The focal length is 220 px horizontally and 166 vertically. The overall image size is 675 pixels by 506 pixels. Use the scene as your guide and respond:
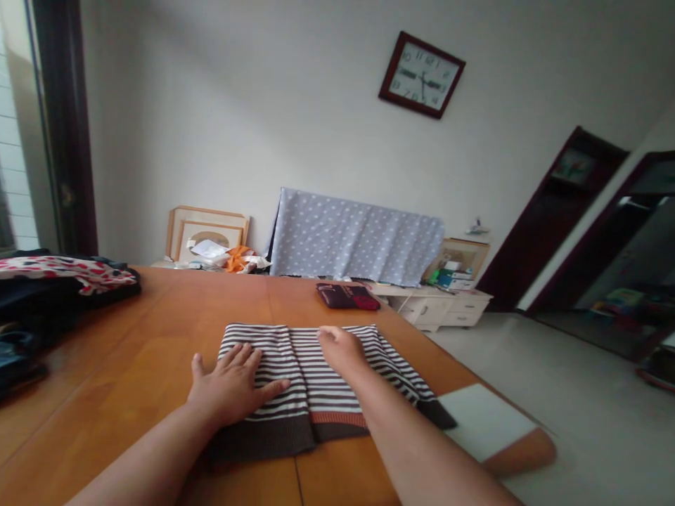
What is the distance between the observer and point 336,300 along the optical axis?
73.7cm

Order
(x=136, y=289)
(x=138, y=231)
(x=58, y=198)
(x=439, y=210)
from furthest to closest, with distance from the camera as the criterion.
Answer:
(x=439, y=210) > (x=138, y=231) > (x=58, y=198) > (x=136, y=289)

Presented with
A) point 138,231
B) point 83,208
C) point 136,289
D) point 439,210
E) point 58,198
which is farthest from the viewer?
point 439,210

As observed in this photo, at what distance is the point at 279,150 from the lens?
1326 mm

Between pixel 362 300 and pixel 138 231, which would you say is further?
pixel 138 231

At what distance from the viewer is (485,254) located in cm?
262.4

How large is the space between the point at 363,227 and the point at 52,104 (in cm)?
163.4

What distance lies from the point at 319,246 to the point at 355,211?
15.58 inches

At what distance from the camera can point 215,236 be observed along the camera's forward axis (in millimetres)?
1456

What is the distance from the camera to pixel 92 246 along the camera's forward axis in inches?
44.44

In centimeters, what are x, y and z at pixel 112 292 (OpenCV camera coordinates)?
(-58.0, 13.4, 50.7)

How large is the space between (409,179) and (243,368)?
72.62 inches

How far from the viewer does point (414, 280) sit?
6.529 feet

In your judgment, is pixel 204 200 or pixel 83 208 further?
pixel 204 200

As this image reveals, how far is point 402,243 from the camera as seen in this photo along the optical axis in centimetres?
187.4

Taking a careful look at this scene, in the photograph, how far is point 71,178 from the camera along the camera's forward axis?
94.6 cm

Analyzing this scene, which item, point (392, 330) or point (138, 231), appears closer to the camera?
point (392, 330)

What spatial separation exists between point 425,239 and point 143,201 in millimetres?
2050

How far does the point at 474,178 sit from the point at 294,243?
5.555 feet

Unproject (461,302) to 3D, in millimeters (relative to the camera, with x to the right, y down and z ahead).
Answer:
(1081, 586, 2122)

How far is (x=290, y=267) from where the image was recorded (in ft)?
5.055

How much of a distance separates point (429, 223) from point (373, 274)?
0.666 metres

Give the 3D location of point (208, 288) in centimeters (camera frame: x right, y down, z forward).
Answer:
(-42.5, 15.7, 68.6)
